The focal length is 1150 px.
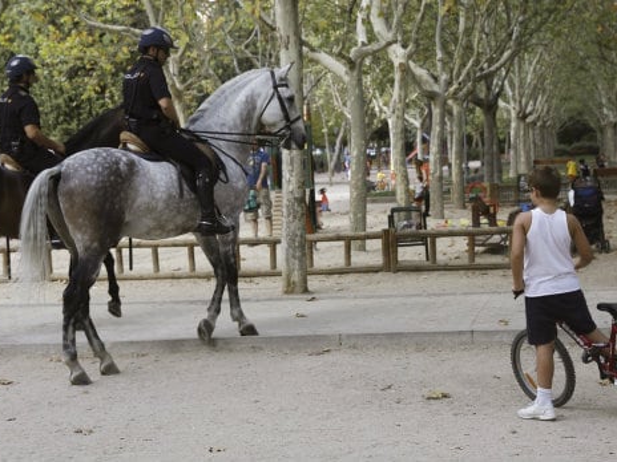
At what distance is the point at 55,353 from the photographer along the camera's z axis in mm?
10897

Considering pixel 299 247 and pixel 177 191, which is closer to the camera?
pixel 177 191

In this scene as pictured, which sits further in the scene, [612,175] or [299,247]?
[612,175]

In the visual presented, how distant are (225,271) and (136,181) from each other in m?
1.59

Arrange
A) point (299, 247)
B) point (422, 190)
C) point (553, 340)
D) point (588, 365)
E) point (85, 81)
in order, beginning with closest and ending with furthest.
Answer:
point (553, 340) → point (588, 365) → point (299, 247) → point (422, 190) → point (85, 81)

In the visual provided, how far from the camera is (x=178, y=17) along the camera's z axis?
23614mm

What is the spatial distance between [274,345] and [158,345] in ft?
3.60

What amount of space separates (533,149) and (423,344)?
67663mm

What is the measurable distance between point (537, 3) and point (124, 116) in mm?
26777

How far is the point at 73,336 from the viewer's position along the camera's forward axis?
9519mm

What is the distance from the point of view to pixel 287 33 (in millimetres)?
13920

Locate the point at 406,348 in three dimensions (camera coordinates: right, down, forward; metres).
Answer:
(0.88, 1.06, 10.33)

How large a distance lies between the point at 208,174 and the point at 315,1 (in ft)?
65.3

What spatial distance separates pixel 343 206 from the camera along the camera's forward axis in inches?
1532

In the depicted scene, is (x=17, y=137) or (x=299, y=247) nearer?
(x=17, y=137)

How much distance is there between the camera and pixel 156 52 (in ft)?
34.0

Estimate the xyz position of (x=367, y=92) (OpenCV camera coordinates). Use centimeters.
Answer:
(310, -728, 6010)

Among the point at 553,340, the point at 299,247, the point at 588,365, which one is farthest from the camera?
the point at 299,247

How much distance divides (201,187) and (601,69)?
56.2 m

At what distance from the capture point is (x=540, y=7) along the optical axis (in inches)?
1411

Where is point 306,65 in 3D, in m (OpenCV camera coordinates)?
(-0.09, -7.04, 48.78)

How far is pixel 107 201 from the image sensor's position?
9.62 metres

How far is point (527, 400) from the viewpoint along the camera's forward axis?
800cm
